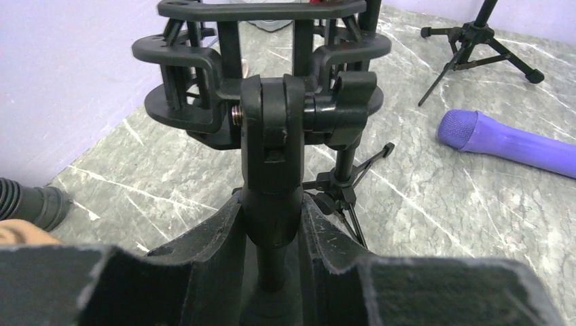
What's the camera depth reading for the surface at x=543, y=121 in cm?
roughly 38.4cm
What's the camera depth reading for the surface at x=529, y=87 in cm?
roughly 42.4cm
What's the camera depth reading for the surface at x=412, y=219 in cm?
roughly 31.1cm
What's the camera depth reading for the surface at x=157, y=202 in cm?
roughly 33.8cm
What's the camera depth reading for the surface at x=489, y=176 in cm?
roughly 33.7cm
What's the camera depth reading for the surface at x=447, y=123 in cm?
roughly 34.1cm
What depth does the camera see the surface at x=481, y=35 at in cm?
roughly 39.1cm
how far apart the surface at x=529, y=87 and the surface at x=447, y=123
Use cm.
roughly 19.7cm
